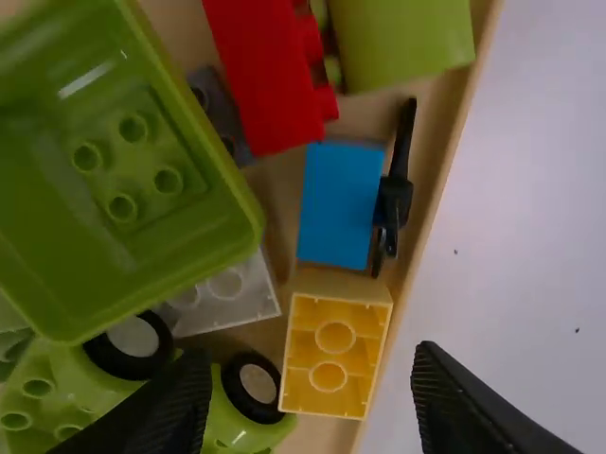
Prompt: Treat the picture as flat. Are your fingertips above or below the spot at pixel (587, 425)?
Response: above

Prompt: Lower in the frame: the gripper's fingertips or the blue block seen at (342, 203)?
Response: the gripper's fingertips

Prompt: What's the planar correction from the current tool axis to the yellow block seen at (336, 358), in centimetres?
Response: 0.8 to the right / 2.0 down

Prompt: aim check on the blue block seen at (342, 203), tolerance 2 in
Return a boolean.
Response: true

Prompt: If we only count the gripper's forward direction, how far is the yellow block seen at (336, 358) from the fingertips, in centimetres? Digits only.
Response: 2.2

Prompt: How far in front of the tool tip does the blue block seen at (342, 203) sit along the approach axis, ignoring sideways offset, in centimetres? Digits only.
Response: 2.1

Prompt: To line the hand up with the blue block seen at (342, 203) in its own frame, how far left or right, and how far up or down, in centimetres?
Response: 0.8 to the right / 3.6 up

